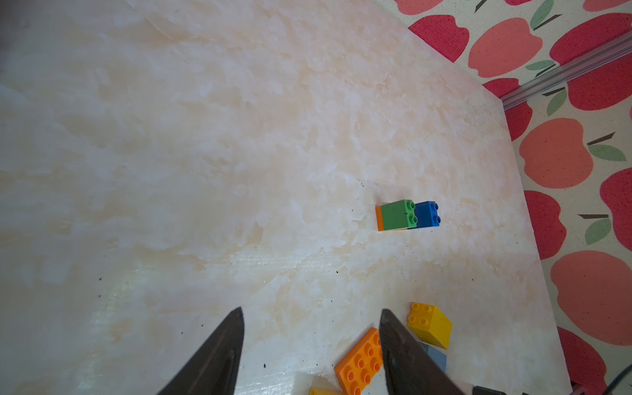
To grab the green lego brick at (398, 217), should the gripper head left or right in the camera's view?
right
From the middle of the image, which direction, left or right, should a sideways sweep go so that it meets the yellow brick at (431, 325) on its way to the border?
right
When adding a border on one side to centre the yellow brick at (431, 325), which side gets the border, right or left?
right
